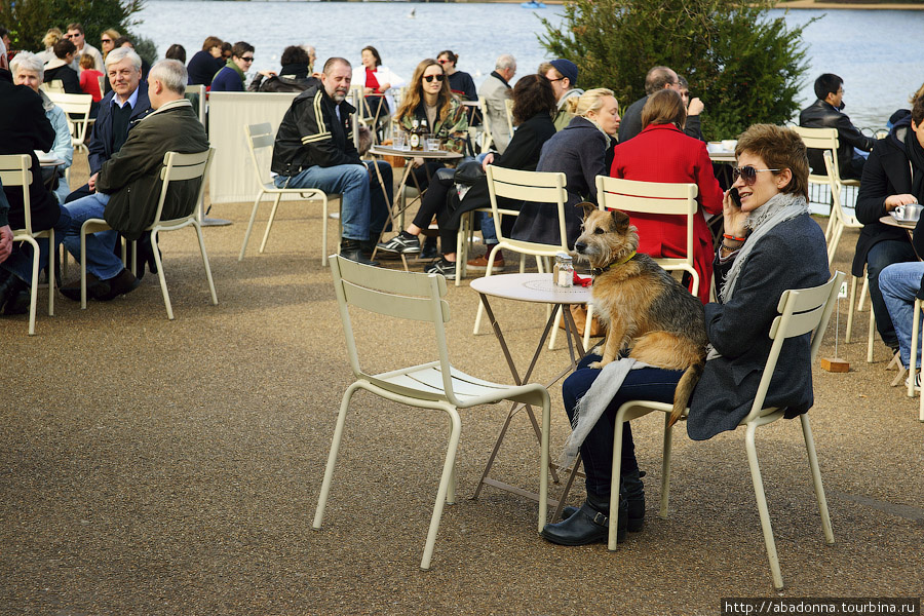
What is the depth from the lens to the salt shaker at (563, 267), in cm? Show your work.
Edge pixels: (563, 252), (563, 287)
Actual size parallel to the image plane ≈ 12.9 cm
Size in pixels = 287 - 252 = 35 px
Focal length ≈ 990 px
Distance = focal length · actual size / size in pixels = 990 · 12.9 / 35 = 364.9 cm
